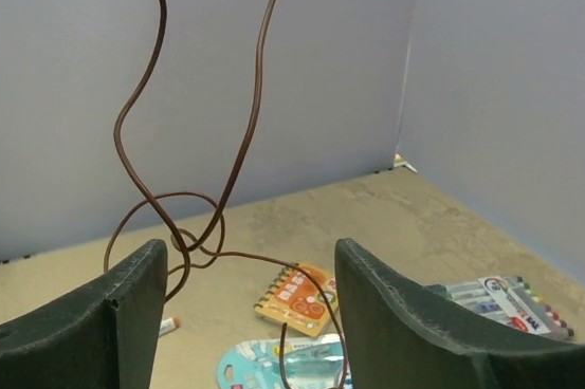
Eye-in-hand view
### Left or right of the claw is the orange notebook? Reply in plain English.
In this image, the orange notebook sits on the gripper's right.

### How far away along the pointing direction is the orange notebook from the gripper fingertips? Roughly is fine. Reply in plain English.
The approach-axis offset between the TCP and the orange notebook is 16 cm.

